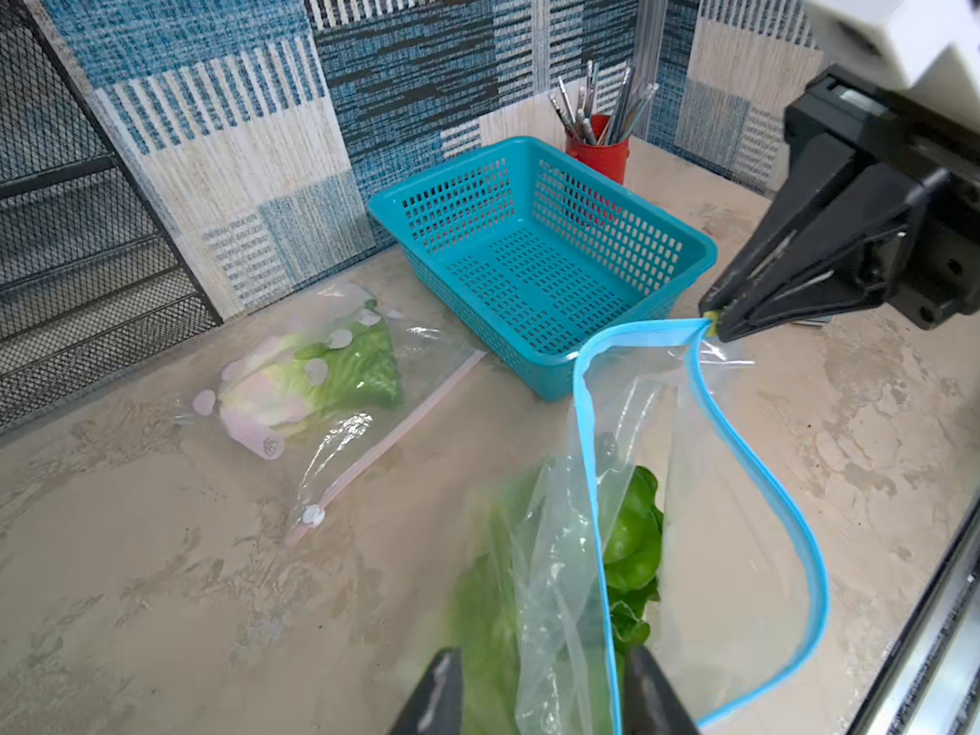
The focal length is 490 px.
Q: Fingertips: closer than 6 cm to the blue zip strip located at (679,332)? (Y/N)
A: N.
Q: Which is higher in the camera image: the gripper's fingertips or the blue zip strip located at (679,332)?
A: The blue zip strip located at (679,332).
